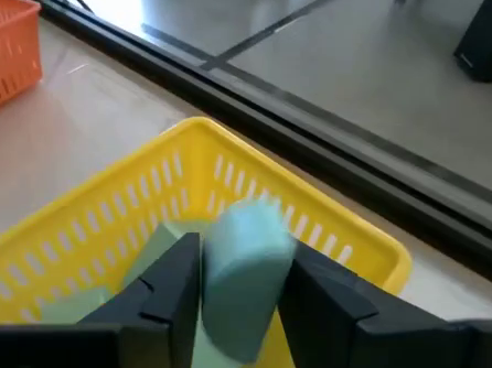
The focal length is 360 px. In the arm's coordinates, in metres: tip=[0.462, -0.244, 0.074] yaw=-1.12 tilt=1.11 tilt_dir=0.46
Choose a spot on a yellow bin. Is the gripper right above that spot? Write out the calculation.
Yellow bin: at (344, 242)
Spot straight below the gripper: (243, 250)
Gap right in the picture ≈ 0.042 m
Gap up in the picture ≈ 0.021 m
Picture right, in the arm's axes = (cos(yaw), sin(yaw)) = (cos(-1.12), sin(-1.12)) = (0.436, -0.900)
Picture up, in the arm's axes = (-sin(yaw), cos(yaw)) = (0.900, 0.436)
Move = gap right * picture right + gap up * picture up = 0.042 * (0.436, -0.900) + 0.021 * (0.900, 0.436) = (0.037, -0.029) m
Target = tip + move = (0.462, -0.244) + (0.037, -0.029) = (0.499, -0.273) m
Distance to move = sqrt(0.037^2 + (-0.029)^2) = 0.047 m
Lined up (within 0.02 m)? 0.047 >= 0.02, so no
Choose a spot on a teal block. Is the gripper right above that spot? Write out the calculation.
Teal block: at (242, 276)
Spot straight below the gripper: (243, 250)
Gap right in the picture ≈ -0.003 m
Gap up in the picture ≈ -0.017 m
Picture right, in the arm's axes = (cos(yaw), sin(yaw)) = (cos(-1.12), sin(-1.12)) = (0.436, -0.900)
Picture up, in the arm's axes = (-sin(yaw), cos(yaw)) = (0.900, 0.436)
Move = gap right * picture right + gap up * picture up = -0.003 * (0.436, -0.900) + (-0.017) * (0.900, 0.436) = (-0.017, -0.005) m
Target = tip + move = (0.462, -0.244) + (-0.017, -0.005) = (0.445, -0.249) m
Distance to move = sqrt((-0.017)^2 + (-0.005)^2) = 0.018 m
Lined up (within 0.02 m)? 0.018 < 0.02, so yes
